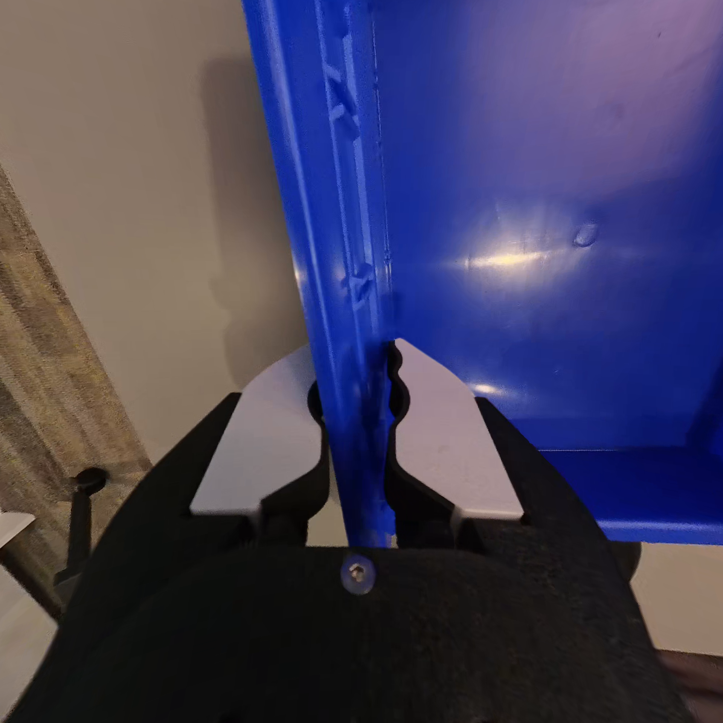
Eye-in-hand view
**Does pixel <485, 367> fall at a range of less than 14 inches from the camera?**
Yes

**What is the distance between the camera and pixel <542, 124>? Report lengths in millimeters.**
127 millimeters

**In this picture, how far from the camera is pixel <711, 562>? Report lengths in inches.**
8.9 inches

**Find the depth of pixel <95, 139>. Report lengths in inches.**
5.8 inches

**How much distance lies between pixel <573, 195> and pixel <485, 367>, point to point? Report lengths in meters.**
0.091 meters

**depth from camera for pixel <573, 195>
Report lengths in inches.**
5.4 inches

